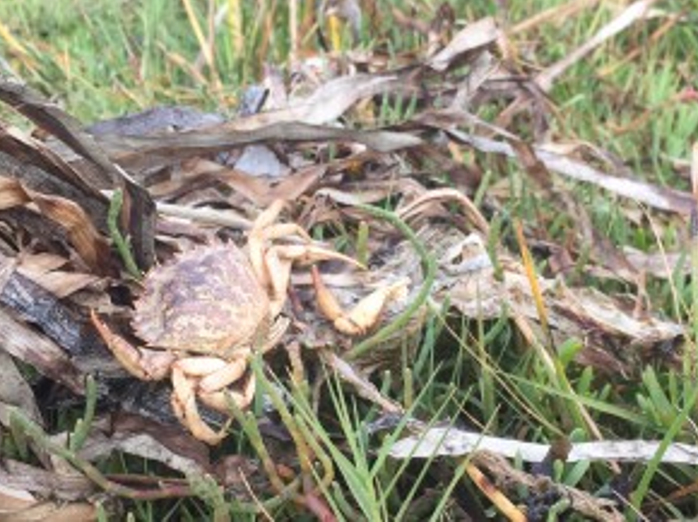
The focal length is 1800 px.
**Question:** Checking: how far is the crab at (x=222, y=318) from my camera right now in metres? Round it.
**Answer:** 0.72 m.

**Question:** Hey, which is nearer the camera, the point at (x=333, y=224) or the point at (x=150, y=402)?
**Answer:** The point at (x=150, y=402).

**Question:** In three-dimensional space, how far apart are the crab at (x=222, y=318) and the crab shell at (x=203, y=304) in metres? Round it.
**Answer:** 0.01 m.

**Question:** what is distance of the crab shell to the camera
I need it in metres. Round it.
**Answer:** 0.72 m.

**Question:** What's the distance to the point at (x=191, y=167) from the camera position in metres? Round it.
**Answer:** 0.79 m.

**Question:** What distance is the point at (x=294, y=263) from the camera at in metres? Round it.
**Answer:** 0.75 m.

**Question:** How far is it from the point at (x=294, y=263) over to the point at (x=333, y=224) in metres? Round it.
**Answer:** 0.08 m.

